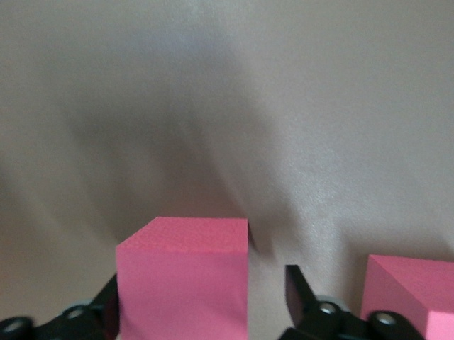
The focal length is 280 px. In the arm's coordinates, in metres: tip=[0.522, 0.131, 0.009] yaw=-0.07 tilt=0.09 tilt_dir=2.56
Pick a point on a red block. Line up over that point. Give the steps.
Red block: pixel (183, 280)
Going straight down, the gripper lands at: (210, 270)
Offset right in the picture ≈ -0.005 m
Offset up in the picture ≈ 0.016 m (measured parallel to the ground, though from here the point appears below the landing spot)
Picture right, in the arm's axes = (cos(yaw), sin(yaw)) = (cos(-0.07), sin(-0.07)) = (0.998, -0.070)
Picture up, in the arm's axes = (-sin(yaw), cos(yaw)) = (0.070, 0.998)
Move = offset right × picture right + offset up × picture up = -0.005 × (0.998, -0.070) + 0.016 × (0.070, 0.998) = (-0.004, 0.016) m
New position = tip + move = (0.522, 0.131) + (-0.004, 0.016) = (0.518, 0.147) m
Length of the move = √((-0.004)² + 0.016²) = 0.016 m
Lined up before moving (within 0.02 m)? 0.016 < 0.02, so yes
